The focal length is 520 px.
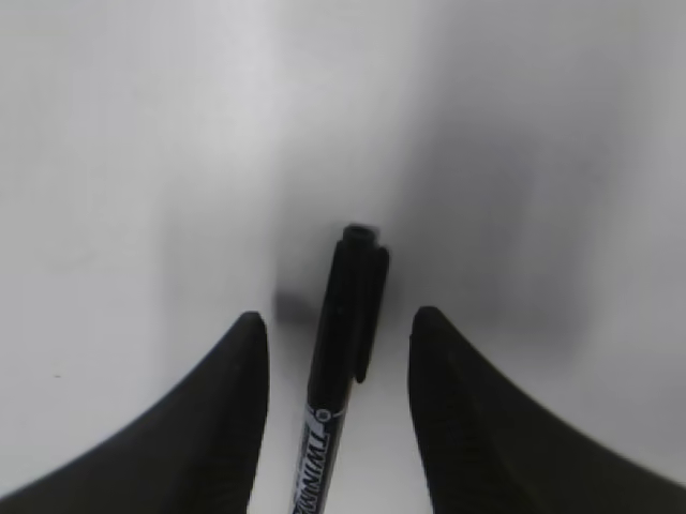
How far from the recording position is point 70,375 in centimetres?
15.0

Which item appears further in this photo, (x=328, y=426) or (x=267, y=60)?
(x=328, y=426)

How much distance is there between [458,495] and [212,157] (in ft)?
0.28

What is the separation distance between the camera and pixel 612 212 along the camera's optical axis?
0.12 m

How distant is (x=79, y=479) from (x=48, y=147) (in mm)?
87

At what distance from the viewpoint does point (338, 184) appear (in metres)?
0.12

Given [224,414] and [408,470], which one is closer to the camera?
[224,414]

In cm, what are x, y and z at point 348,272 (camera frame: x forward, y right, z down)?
(12.1, 0.1, 0.8)

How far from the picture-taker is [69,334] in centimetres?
14.4

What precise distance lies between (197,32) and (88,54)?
2.5cm

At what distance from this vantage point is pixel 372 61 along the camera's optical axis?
112 millimetres

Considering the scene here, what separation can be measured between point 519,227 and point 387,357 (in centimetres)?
4.8

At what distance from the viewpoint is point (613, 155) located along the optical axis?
11.7cm

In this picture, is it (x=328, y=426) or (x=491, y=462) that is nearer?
(x=491, y=462)

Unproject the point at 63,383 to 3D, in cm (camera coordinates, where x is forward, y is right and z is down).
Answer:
(15.1, -8.0, 4.2)

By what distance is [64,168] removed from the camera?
0.411 ft

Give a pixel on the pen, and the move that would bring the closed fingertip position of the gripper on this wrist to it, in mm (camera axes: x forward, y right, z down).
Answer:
[343,333], offset (6, 1, -2)

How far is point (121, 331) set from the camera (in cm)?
14.3
